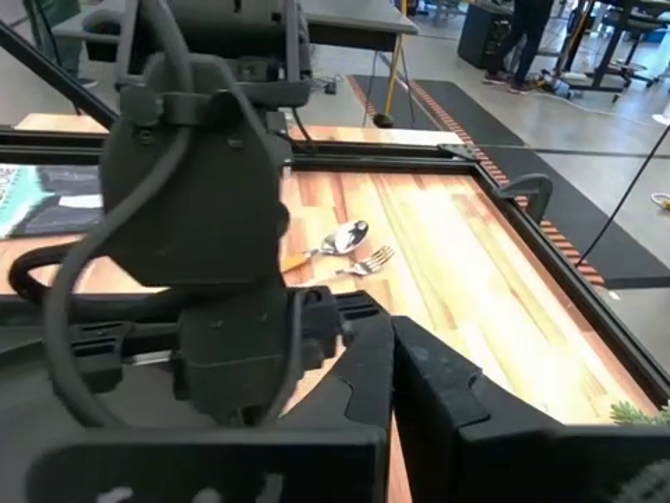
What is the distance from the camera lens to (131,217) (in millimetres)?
157

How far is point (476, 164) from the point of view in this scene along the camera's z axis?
753mm

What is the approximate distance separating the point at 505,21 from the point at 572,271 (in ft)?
15.349

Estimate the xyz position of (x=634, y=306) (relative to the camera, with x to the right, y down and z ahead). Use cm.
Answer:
(124.5, 22.9, 182.8)

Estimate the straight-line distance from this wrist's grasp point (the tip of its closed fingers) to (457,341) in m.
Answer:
0.364

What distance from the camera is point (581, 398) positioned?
40.6 centimetres

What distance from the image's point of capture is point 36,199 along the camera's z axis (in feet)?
1.835

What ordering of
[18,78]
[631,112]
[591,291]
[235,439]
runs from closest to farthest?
1. [235,439]
2. [591,291]
3. [18,78]
4. [631,112]

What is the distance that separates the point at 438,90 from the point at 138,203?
4134 millimetres

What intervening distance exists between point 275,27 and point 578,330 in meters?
0.439

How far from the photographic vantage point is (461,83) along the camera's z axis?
13.660 feet

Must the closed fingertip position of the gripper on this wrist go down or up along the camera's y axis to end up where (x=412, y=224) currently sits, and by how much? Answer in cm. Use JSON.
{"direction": "up", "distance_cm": 5.6}

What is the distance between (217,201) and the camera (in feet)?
0.541

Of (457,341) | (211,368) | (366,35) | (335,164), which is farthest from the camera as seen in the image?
(366,35)

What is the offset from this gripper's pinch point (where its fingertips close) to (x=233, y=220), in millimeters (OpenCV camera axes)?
(-51, -31, 60)

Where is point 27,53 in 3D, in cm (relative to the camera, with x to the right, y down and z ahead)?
(-37.0, -23.8, 55.5)

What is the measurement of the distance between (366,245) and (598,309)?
0.272 m

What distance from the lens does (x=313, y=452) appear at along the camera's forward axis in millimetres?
35

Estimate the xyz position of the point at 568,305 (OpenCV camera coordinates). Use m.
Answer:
(0.270, 0.062, 0.511)

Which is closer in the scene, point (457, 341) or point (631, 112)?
point (457, 341)

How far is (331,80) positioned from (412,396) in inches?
145.44

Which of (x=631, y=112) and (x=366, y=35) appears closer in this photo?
(x=366, y=35)

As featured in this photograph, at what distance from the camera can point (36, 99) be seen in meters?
2.718

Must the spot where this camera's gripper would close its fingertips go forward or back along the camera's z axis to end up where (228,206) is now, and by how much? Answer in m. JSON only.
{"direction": "forward", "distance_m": 0.057}

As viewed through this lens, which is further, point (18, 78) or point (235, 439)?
point (18, 78)

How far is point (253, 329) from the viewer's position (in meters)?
0.199

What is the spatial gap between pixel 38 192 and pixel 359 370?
626 millimetres
